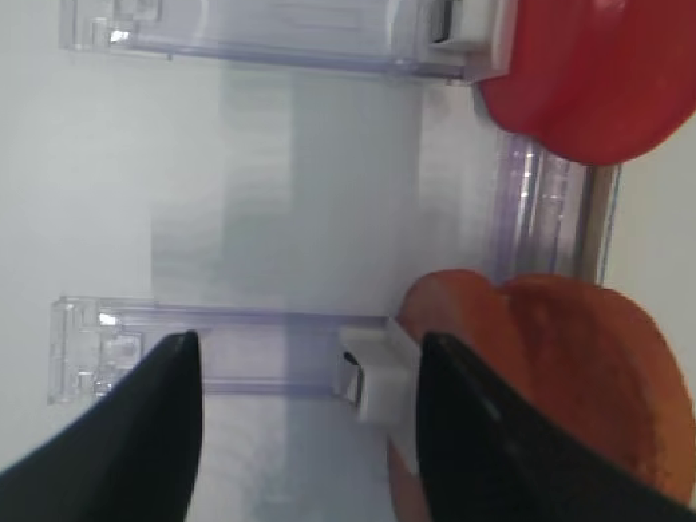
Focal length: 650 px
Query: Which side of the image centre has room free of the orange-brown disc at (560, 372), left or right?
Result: Left
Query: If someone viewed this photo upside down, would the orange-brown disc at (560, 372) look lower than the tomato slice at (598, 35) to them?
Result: No
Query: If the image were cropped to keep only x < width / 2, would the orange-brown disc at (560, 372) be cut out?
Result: Yes
